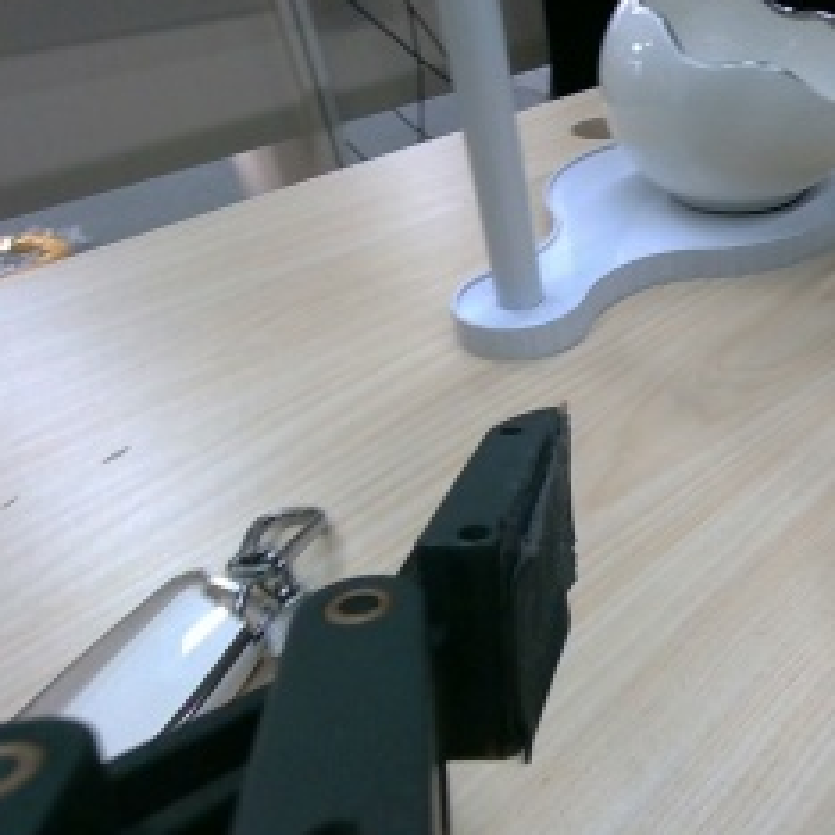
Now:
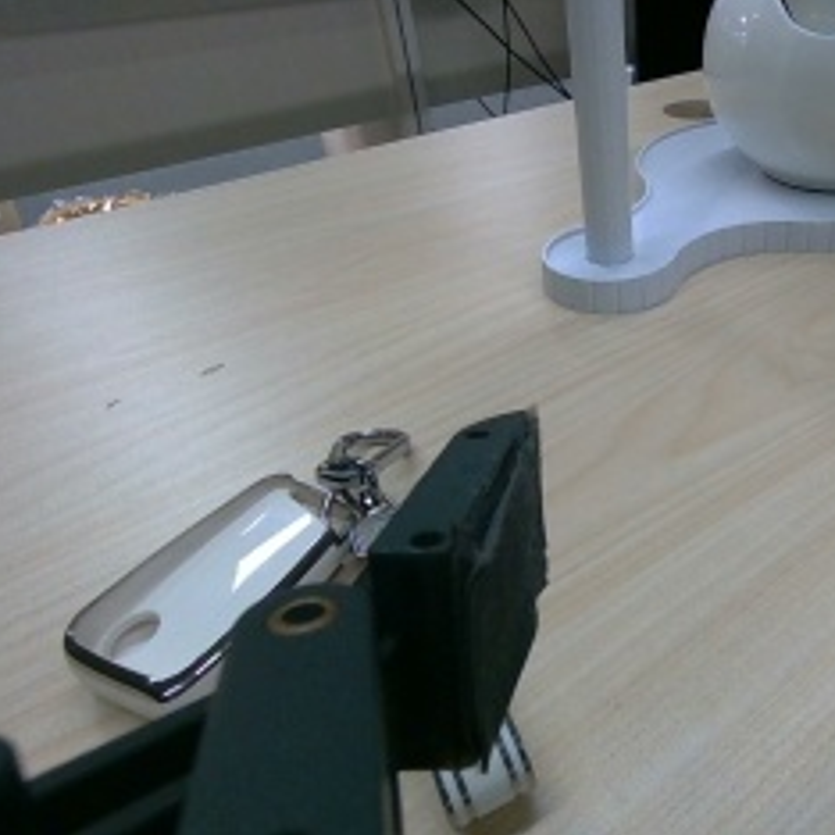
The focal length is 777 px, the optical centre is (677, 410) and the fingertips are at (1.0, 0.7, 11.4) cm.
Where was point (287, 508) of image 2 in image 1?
[199, 607]
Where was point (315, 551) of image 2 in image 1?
[232, 651]
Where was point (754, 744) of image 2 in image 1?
[680, 804]
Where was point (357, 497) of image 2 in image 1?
[273, 588]
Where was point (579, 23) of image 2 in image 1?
[462, 59]
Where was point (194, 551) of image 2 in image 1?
[112, 656]
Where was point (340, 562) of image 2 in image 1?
[259, 659]
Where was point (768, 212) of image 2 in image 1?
[676, 240]
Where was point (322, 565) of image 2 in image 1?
[241, 665]
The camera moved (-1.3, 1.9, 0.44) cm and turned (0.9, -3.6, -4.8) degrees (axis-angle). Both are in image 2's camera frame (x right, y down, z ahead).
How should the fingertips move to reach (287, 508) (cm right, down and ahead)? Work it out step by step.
Same point in image 1: (199, 607)
Lens distortion: small
Corrected for the turn = (199, 607) rotated by (-0.9, 3.6, 4.8) degrees = (248, 575)
Parallax in y = 575 - 508 = 67 px
Pixels from centre = 575 - 410 = 165 px
Depth = (focal length × move down - pixels from centre × move ahead) / parallax = (777 × 1.9 - 165 × 0.44) / 67 = (1476.3 - 72.6) / 67 = 1403.7 / 67 = 21.0 cm
Right of the camera = (x - centre x) × depth / focal length = (287 - 677) × 21.0 / 777 = -10.5 cm
Down from the camera = (y - centre y) × depth / focal length = (508 - 410) × 21.0 / 777 = 2.6 cm
Offset = (right, down, depth) - fingertips = (-10.5, 2.6, 21.0) - (1.0, 0.7, 11.4) = (-11.5, 1.9, 9.6) cm
Would the fingertips close on that exact spot? no
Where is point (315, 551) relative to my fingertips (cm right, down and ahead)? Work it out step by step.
Same point in image 1: (232, 651)
Lens distortion: small
Corrected for the turn = (232, 651) rotated by (-0.9, 3.6, 4.8) degrees = (275, 621)
Parallax in y = 621 - 551 = 70 px
Pixels from centre = 621 - 410 = 211 px
Depth = (focal length × move down - pixels from centre × move ahead) / parallax = (777 × 1.9 - 211 × 0.44) / 70 = (1476.3 - 92.84) / 70 = 1383.46 / 70 = 19.8 cm
Right of the camera = (x - centre x) × depth / focal length = (315 - 677) × 19.8 / 777 = -9.2 cm
Down from the camera = (y - centre y) × depth / focal length = (551 - 410) × 19.8 / 777 = 3.6 cm
Offset = (right, down, depth) - fingertips = (-9.2, 3.6, 19.8) - (1.0, 0.7, 11.4) = (-10.2, 2.9, 8.4) cm
Would the fingertips close on that exact spot? no
